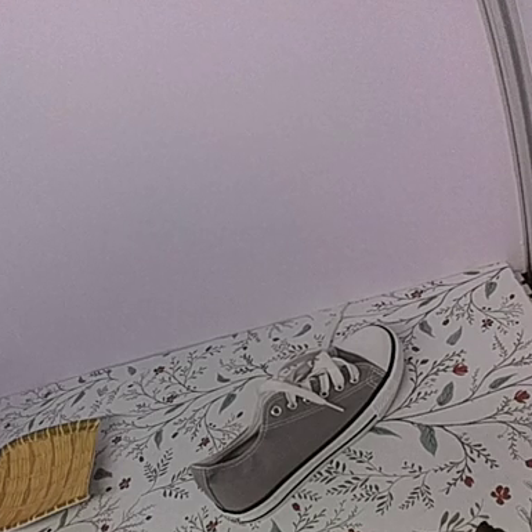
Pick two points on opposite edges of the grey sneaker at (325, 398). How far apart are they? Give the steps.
True size ≈ 24.4 cm
Edges: (209, 496), (396, 339)
Apparent size = √((396 - 209)² + (496 - 339)²) = 244 px
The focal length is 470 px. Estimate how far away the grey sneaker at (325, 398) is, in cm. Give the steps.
Distance from the camera = focal length · true size / apparent size = 470 · 24.4 / 244 = 47.0 cm
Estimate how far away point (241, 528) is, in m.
0.408
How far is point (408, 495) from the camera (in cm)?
37.1
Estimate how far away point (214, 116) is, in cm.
47.7
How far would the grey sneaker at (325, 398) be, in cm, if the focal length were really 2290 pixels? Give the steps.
Distance from the camera = focal length · true size / apparent size = 2290 · 24.4 / 244 = 229.0 cm
